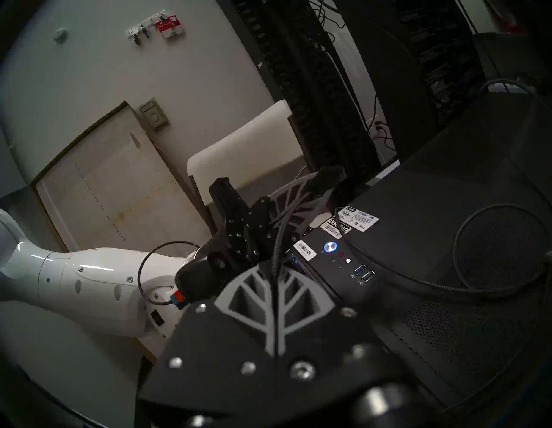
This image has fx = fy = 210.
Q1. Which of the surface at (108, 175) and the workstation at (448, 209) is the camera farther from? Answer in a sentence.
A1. Given the surface at (108, 175) and the workstation at (448, 209), the farther one from the lens is the surface at (108, 175).

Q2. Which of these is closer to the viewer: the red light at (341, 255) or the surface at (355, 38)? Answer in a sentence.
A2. Of the two, the red light at (341, 255) and the surface at (355, 38), the one nearest the camera is the red light at (341, 255).

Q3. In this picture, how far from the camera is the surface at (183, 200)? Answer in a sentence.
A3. From where the picture was taken, the surface at (183, 200) is about 878mm away.

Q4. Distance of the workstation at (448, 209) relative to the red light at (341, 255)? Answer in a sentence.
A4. A string stretched from the red light at (341, 255) to the workstation at (448, 209) would measure 137mm.

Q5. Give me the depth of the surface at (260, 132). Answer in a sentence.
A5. The distance between the lens and the surface at (260, 132) is 747mm.

